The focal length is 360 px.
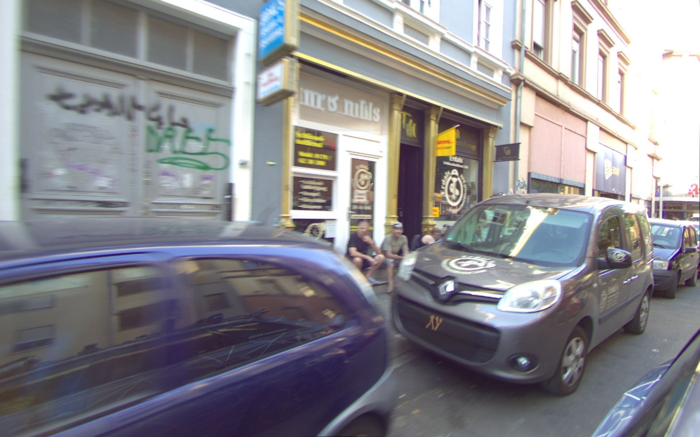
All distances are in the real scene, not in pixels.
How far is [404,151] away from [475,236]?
421 cm

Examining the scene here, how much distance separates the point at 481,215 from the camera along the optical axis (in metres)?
4.35

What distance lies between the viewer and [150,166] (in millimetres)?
4487

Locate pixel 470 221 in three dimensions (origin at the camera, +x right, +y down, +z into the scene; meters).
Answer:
(1.53, 0.09, 4.44)

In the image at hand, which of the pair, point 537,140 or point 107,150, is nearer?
point 107,150

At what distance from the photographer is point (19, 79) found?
3.71 metres

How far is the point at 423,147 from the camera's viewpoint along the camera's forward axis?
7.79m

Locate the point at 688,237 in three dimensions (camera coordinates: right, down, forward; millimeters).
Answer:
(7905, 509, 8343)

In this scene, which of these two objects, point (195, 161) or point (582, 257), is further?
point (195, 161)

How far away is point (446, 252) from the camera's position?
3.89 metres

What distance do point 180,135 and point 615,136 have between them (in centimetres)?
1754

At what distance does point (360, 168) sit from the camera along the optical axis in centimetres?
755

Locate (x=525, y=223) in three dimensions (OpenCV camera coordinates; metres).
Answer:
(2.53, 0.12, 5.07)

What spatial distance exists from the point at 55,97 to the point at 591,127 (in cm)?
1566

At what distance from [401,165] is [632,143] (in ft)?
50.9

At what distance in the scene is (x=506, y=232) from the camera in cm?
521

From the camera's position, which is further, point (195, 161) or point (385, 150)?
point (385, 150)

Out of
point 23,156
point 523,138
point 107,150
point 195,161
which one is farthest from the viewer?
point 523,138

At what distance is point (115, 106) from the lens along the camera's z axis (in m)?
4.24

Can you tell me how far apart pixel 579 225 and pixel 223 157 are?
472 centimetres

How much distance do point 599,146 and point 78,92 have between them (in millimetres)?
16340

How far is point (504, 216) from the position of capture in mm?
5173

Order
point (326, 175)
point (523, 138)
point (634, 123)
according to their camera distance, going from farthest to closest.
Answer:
point (634, 123), point (523, 138), point (326, 175)
